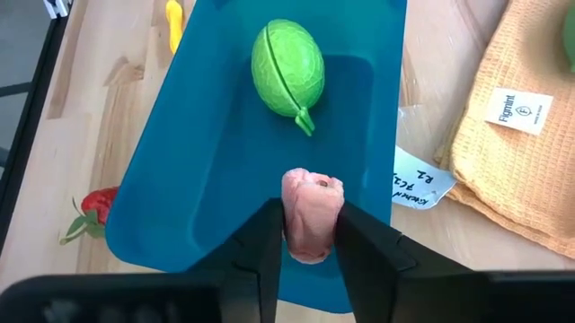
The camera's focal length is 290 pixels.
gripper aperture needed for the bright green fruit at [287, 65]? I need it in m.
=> Roughly 0.050 m.
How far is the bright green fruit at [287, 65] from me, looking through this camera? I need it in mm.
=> Roughly 179 mm.
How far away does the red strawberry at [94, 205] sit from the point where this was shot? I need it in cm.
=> Roughly 18.2 cm.
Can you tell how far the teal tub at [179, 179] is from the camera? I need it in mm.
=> Roughly 180 mm.
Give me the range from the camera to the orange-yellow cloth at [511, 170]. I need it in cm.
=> Roughly 17.2 cm.
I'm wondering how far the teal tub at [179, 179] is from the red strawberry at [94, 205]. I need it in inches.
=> Roughly 2.2 in.
